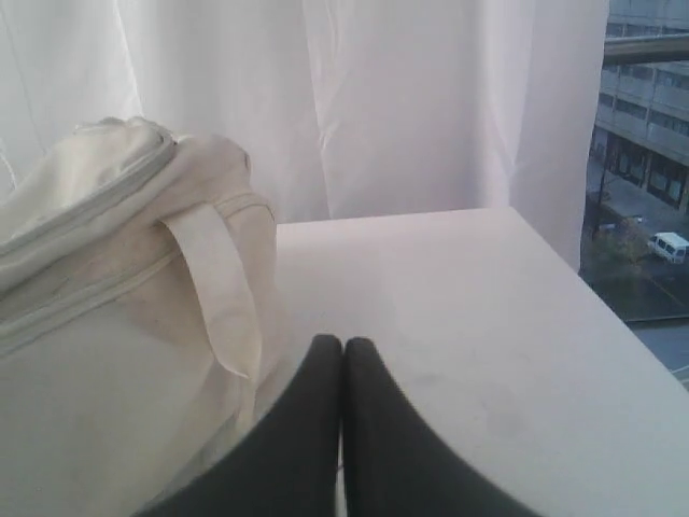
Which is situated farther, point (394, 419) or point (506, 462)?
point (506, 462)

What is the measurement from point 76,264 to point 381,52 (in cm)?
53.9

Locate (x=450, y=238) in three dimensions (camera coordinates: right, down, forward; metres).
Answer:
(0.139, 0.003, 0.689)

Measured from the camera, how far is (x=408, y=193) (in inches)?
32.11

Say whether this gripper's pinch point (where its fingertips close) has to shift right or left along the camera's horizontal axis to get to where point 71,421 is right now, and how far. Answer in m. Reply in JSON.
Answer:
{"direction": "left", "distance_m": 0.142}

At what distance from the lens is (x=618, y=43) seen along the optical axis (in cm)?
125.7

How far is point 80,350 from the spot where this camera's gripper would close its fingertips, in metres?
0.22

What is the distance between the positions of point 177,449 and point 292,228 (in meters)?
0.44

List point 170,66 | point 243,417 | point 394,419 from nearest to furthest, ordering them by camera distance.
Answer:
point 394,419 < point 243,417 < point 170,66

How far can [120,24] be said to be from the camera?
693 mm

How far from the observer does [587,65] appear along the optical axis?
75.0 cm

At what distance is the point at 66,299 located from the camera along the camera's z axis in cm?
29.0

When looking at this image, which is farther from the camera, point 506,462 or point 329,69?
point 329,69

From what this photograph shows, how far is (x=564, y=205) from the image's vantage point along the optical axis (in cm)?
83.4

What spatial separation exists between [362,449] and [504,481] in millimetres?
313

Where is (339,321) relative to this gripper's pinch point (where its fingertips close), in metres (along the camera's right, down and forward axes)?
(-0.003, 0.053, 0.406)

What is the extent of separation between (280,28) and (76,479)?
23.03 inches

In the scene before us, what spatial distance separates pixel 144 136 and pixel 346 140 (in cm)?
42.5

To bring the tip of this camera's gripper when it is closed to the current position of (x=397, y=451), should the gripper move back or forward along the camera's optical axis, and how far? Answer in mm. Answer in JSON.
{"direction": "back", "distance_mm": 46}

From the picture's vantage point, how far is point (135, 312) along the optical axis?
33.0 centimetres

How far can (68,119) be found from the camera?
2.440ft

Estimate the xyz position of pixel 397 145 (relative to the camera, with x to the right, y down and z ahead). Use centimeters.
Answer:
(8.1, -13.4, 78.4)

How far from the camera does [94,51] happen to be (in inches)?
28.10

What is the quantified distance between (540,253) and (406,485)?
0.61m

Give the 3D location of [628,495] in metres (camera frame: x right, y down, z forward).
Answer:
(0.176, 0.160, 0.330)

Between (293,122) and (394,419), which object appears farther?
(293,122)

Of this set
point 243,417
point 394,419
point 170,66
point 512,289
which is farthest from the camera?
point 170,66
